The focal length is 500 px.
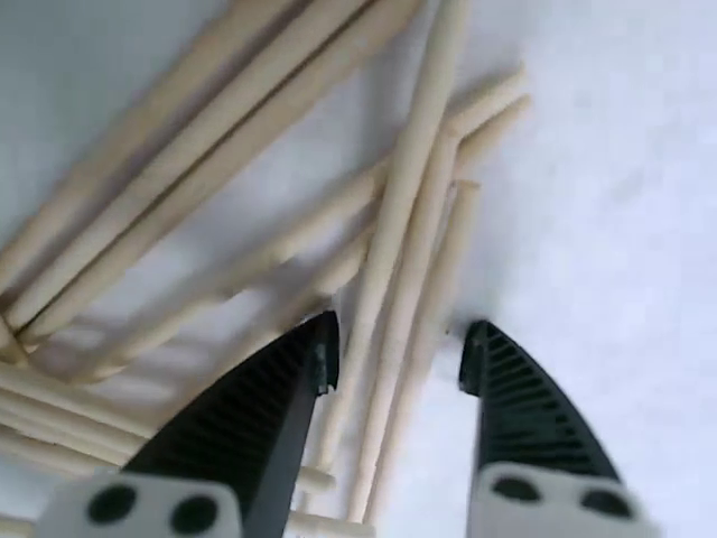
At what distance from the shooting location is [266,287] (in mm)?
115

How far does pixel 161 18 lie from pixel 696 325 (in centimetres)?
12.1

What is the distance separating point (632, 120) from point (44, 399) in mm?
152

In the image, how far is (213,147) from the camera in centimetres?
9.5

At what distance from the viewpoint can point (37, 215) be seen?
0.350 feet

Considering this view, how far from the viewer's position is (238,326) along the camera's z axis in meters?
0.123

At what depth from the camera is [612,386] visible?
0.124 metres

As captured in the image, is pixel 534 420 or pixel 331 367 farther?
pixel 331 367

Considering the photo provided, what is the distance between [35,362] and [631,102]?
151 millimetres

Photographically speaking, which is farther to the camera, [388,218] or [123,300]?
[123,300]

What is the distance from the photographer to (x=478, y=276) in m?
0.108

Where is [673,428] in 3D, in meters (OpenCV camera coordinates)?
(0.079, 0.041, 0.131)

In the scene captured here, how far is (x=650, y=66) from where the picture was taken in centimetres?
8.1

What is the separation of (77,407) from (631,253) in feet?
0.461

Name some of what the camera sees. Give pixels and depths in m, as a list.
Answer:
- chopsticks [392, 269]: 0.108 m

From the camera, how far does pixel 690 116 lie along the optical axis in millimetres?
85

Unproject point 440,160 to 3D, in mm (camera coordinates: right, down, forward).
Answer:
(13, -20, 91)
